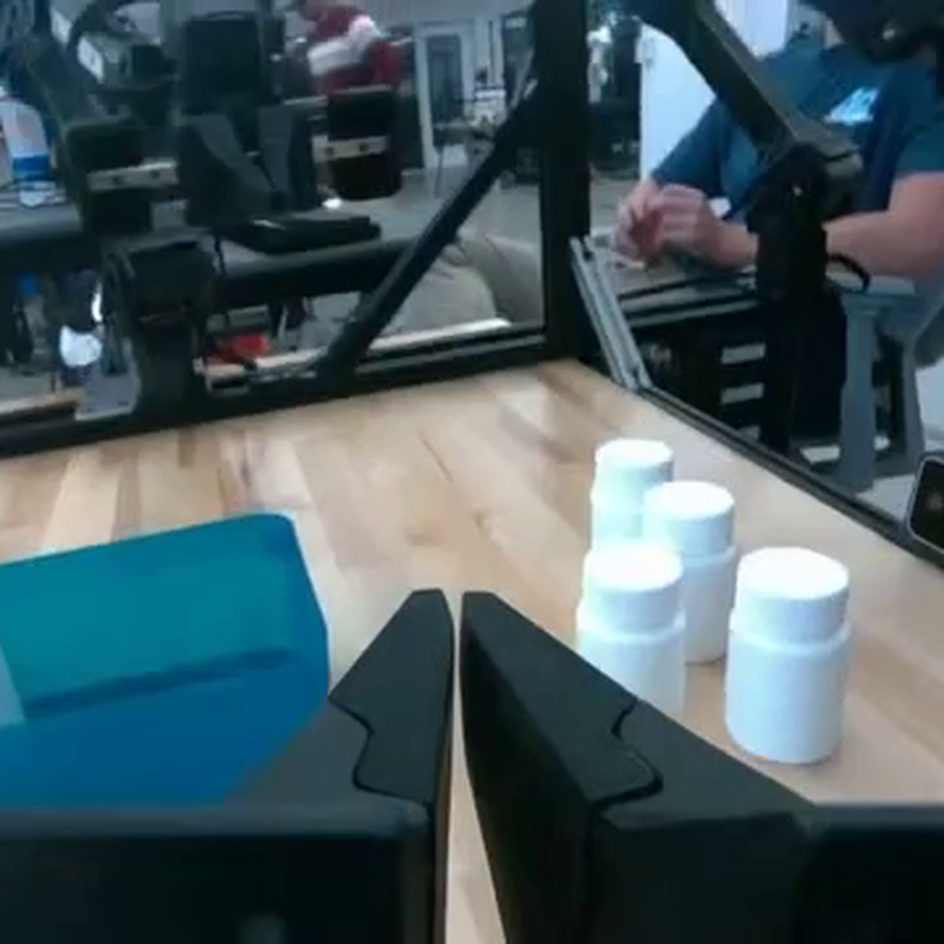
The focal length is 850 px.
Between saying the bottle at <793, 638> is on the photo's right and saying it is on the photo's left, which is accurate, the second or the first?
The first.

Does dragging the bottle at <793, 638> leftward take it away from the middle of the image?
No.

